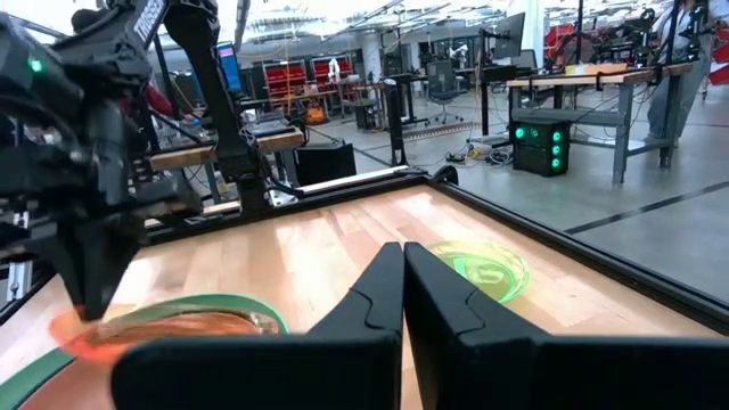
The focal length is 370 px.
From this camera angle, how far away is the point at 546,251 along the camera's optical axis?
478 millimetres

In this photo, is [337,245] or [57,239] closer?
[57,239]

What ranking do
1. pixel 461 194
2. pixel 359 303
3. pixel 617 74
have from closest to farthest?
1. pixel 359 303
2. pixel 461 194
3. pixel 617 74

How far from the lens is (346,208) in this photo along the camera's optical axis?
0.747m

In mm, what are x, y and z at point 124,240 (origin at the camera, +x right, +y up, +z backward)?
(-212, -33, -322)

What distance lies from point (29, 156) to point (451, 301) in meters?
0.320

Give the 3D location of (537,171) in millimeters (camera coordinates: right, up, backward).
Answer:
(1580, 299, -3340)

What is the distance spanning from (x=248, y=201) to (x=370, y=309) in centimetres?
71.8

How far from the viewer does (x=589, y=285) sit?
1.288 feet

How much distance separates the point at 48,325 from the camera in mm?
483

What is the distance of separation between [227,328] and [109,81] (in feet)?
0.857

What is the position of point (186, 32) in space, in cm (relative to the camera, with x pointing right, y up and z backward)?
(-27.2, 26.3, -55.8)

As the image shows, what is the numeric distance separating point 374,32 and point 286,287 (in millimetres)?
5029

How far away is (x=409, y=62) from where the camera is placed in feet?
16.574

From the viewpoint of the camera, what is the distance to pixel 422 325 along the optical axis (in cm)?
8.0

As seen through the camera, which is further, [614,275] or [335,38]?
[335,38]

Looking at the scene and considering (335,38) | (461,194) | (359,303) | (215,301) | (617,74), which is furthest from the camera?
(335,38)

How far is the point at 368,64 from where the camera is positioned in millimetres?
5013

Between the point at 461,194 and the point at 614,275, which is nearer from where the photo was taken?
the point at 614,275

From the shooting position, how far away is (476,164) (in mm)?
3878

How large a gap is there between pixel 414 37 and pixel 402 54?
265 mm

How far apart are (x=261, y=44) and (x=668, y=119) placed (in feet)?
14.262

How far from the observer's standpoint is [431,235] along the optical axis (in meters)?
0.578
